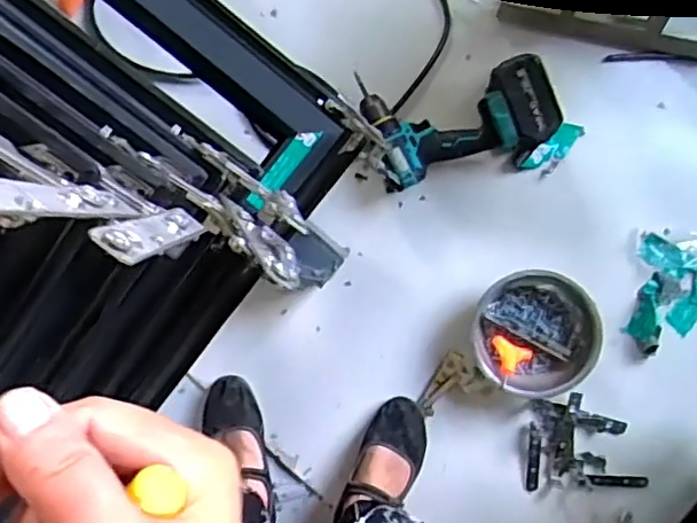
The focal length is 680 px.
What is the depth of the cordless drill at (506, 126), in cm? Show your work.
Endpoints: (365, 120), (554, 93)
Actual size: about 27.1 cm
Size in the image = sqrt((554 - 365)^2 + (120 - 93)^2) = 191 px
Depth = focal length * actual size / size in the image = 680 * 27.1 / 191 = 96.5 cm
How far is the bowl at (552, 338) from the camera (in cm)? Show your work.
Endpoints: (470, 333), (603, 333)
Actual size: about 19.4 cm
Size in the image = 603 - 470 = 133 px
Depth = focal length * actual size / size in the image = 680 * 19.4 / 133 = 99.2 cm
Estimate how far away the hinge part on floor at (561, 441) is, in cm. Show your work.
Endpoints: (524, 479), (648, 479)
Actual size: about 18.9 cm
Size in the image = 648 - 524 = 124 px
Depth = focal length * actual size / size in the image = 680 * 18.9 / 124 = 103.6 cm
